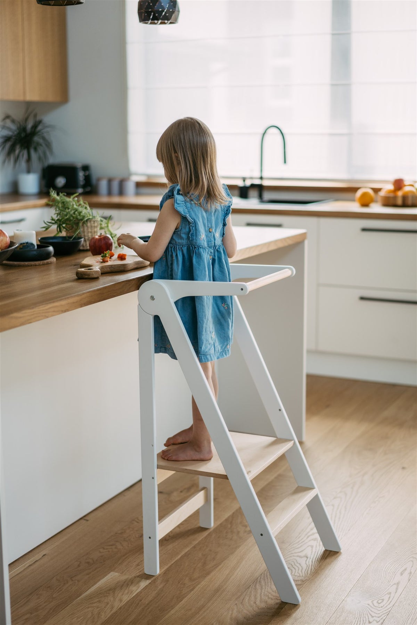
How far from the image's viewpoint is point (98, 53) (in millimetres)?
4695

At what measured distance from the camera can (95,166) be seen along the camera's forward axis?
4.90 metres

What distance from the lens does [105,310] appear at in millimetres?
2309

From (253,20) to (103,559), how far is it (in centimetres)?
337

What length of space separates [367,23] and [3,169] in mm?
2471

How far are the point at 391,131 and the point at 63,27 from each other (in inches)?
89.4

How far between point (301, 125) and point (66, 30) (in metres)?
1.74

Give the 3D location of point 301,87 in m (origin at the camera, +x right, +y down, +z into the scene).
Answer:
(0.56, -1.35, 4.25)

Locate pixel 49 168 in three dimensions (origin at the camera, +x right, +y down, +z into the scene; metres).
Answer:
(-1.05, -0.95, 4.69)

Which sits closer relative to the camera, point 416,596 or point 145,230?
point 416,596

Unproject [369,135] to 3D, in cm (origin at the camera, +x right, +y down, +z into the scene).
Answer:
(94, -103, 413)

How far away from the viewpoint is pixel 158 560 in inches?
77.2

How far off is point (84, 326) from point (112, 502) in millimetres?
637

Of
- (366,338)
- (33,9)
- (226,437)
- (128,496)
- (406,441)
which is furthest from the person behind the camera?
(33,9)

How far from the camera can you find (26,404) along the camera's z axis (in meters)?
2.03

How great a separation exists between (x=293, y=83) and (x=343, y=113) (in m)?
0.36

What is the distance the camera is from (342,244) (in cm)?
369

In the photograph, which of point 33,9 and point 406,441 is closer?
point 406,441

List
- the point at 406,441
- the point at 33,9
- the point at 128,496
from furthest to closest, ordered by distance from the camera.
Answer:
the point at 33,9 → the point at 406,441 → the point at 128,496

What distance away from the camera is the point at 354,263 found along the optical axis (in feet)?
12.1

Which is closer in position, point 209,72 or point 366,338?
point 366,338

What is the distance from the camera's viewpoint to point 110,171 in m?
4.86

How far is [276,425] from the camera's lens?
2127mm
